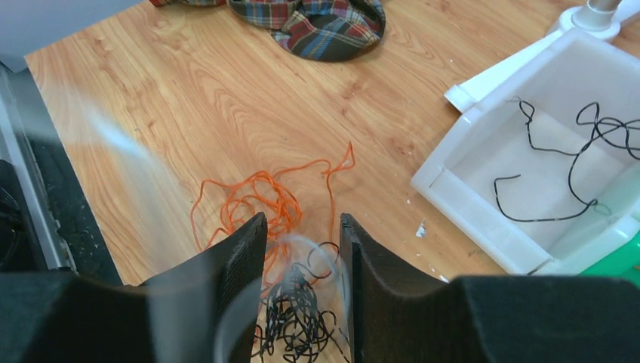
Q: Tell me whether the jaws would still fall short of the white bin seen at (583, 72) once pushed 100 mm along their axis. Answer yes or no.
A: yes
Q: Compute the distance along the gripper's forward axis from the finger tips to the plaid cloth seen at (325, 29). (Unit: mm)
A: roughly 290 mm
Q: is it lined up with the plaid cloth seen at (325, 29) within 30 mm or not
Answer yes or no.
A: no
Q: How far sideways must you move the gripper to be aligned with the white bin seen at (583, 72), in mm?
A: 226 mm right
